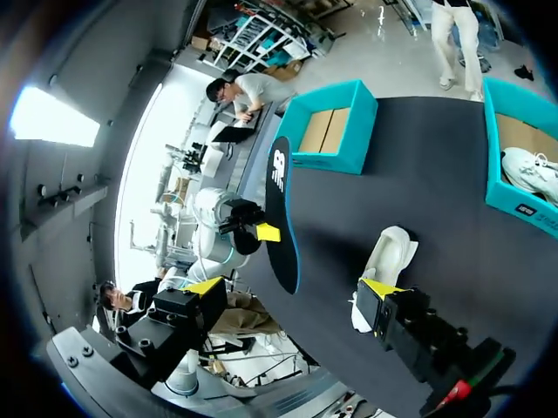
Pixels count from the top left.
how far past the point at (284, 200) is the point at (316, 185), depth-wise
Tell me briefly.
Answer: Approximately 43.7 centimetres.
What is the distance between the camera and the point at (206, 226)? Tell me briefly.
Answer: Roughly 45.1 centimetres.
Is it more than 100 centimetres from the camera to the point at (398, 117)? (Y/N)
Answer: N.
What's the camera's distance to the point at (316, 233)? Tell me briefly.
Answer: 63.8 centimetres, roughly.
